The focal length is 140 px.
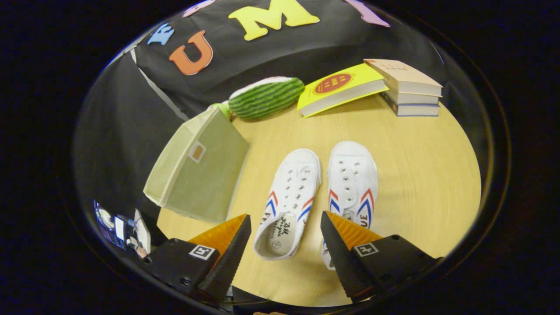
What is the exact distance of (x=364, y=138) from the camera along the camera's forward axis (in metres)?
0.294

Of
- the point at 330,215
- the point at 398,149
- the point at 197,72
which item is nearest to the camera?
the point at 330,215

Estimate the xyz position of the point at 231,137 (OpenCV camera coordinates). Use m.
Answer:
(-0.136, -0.066, 0.343)

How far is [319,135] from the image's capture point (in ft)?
1.167

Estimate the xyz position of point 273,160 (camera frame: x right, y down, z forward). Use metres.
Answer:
(-0.026, 0.003, 0.356)

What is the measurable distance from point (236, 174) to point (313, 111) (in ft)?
1.005

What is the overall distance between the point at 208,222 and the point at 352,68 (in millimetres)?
662

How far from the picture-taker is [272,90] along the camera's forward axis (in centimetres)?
39.7

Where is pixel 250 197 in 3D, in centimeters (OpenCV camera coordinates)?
(-7.7, 10.1, 31.4)

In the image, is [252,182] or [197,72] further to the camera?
[197,72]

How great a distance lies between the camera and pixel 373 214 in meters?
0.182

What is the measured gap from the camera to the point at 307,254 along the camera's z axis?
185 millimetres

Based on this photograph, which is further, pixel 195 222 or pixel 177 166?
pixel 195 222

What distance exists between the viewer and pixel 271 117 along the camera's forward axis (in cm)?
50.5

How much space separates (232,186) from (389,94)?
1.686 feet

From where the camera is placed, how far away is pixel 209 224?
304 mm

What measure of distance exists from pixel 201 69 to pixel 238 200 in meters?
0.829

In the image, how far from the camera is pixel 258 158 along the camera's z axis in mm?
379

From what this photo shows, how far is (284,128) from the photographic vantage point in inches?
16.94

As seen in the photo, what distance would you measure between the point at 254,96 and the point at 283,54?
33.7cm

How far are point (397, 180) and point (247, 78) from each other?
772 millimetres

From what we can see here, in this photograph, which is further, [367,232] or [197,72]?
[197,72]

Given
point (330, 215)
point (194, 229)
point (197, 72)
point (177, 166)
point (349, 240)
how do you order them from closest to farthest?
point (349, 240)
point (330, 215)
point (177, 166)
point (194, 229)
point (197, 72)
